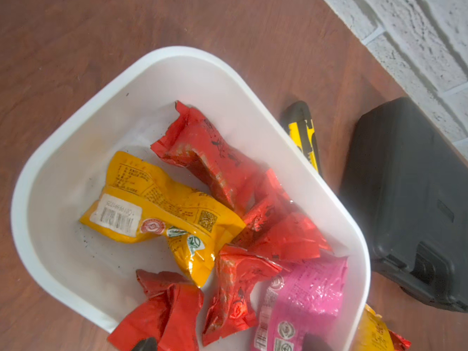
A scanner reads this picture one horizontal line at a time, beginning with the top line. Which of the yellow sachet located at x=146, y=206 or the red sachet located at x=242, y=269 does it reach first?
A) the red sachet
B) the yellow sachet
B
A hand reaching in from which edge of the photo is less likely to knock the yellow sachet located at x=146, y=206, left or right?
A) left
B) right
B
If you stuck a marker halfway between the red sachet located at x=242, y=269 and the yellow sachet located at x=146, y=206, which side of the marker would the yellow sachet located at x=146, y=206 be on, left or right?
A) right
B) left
B
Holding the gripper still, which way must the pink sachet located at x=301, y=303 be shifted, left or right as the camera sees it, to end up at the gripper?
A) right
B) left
B
